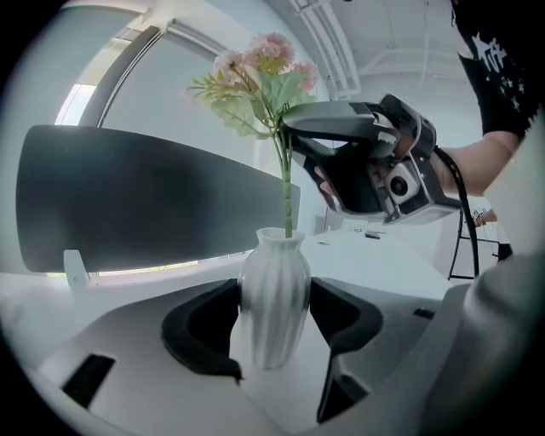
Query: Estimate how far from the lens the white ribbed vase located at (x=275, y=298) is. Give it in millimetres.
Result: 66mm
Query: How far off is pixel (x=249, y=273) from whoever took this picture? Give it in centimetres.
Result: 7.7cm
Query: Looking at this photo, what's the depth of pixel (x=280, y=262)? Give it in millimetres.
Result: 75mm
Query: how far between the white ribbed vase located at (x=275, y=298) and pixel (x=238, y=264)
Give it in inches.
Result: 10.1in
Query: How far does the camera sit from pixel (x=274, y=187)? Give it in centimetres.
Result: 41.0cm
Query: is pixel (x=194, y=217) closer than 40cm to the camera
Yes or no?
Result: yes
